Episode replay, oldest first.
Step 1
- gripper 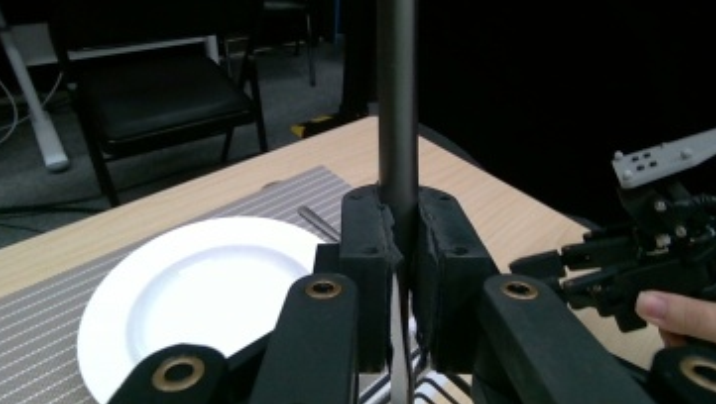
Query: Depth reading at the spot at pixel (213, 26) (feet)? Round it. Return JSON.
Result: {"estimate_ft": 3}
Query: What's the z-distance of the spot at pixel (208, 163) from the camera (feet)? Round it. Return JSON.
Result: {"estimate_ft": 5}
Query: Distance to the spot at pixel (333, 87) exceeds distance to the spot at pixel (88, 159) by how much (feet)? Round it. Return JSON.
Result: {"estimate_ft": 2}
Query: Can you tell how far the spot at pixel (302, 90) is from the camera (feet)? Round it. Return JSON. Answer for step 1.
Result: {"estimate_ft": 7}
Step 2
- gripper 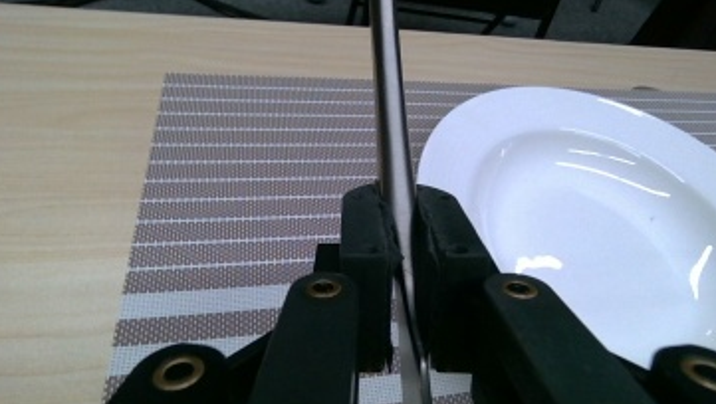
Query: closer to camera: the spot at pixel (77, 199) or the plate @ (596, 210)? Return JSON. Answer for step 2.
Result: {"estimate": "spot at pixel (77, 199)"}
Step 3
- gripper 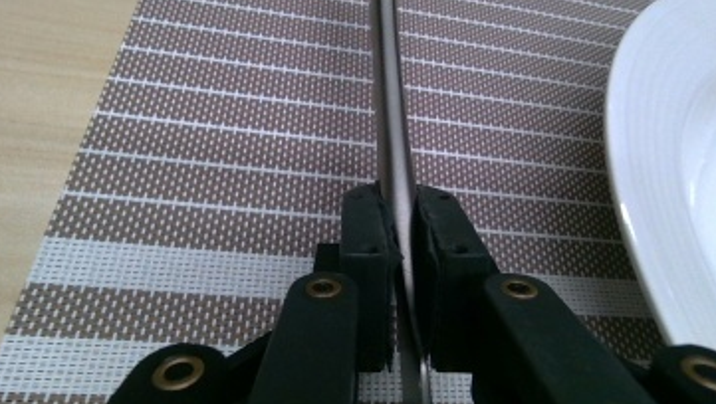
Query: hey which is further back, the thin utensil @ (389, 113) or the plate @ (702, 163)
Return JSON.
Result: {"estimate": "plate"}
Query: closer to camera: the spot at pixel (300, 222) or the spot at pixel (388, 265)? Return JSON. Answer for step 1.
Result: {"estimate": "spot at pixel (388, 265)"}
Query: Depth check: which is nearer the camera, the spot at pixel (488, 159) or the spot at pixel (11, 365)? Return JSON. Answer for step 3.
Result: {"estimate": "spot at pixel (11, 365)"}
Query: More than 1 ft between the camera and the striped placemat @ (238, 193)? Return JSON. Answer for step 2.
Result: {"estimate": false}
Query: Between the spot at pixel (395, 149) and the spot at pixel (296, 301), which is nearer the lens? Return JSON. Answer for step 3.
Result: {"estimate": "spot at pixel (296, 301)"}
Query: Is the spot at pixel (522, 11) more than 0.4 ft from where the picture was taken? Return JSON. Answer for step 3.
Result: {"estimate": true}
